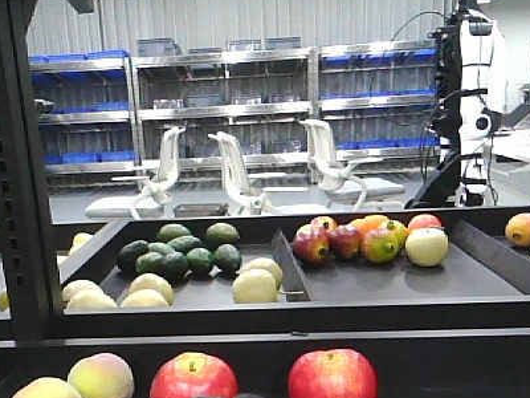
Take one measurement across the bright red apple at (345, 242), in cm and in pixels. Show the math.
True size ≈ 7.4 cm
Edge pixels: (345, 224), (345, 258)
Size in the image = 258 - 224 = 34 px
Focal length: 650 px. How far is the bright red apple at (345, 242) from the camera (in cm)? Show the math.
Distance = focal length × true size / size in the image = 650 × 7.4 / 34 = 141.5 cm
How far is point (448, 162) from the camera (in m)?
2.351
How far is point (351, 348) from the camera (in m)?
0.813
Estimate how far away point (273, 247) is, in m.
1.545
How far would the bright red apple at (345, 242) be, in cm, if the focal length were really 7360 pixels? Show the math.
Distance = focal length × true size / size in the image = 7360 × 7.4 / 34 = 1601.9 cm
